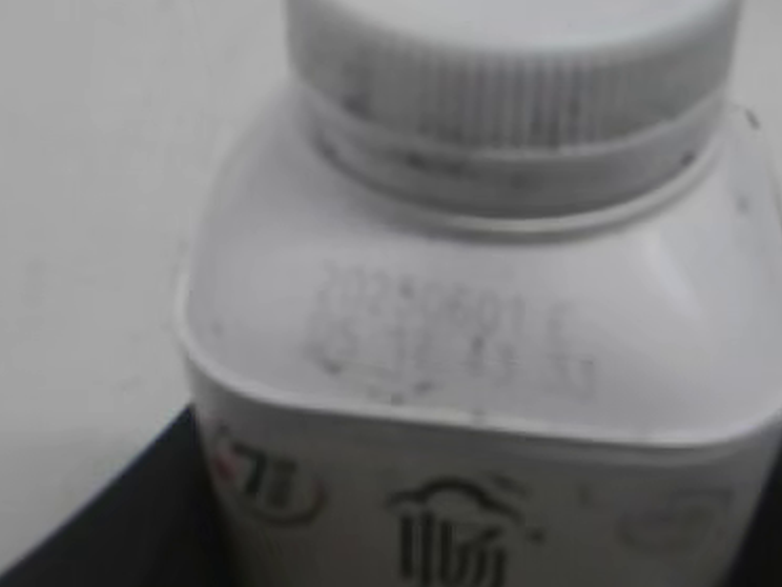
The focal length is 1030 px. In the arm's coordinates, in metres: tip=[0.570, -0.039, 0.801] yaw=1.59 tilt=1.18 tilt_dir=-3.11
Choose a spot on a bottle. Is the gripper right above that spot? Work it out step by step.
Bottle: at (492, 398)
Spot straight below the gripper: (481, 460)
Offset right in the picture ≈ 0.002 m
Offset up in the picture ≈ -0.020 m, ignoring height (the point only appears above the landing spot because of the viewpoint)
Picture right, in the arm's axes = (cos(yaw), sin(yaw)) = (cos(1.59), sin(1.59)) = (-0.019, 1.000)
Picture up, in the arm's axes = (-sin(yaw), cos(yaw)) = (-1.000, -0.019)
Move = offset right × picture right + offset up × picture up = 0.002 × (-0.019, 1.000) + (-0.020) × (-1.000, -0.019) = (0.020, 0.002) m
Goal = tip + move = (0.570, -0.039) + (0.020, 0.002) = (0.590, -0.037) m
Length of the move = √(0.020² + 0.002²) = 0.02010 m
Lined up (within 0.02 m)? 0.02010 ≥ 0.02, so no
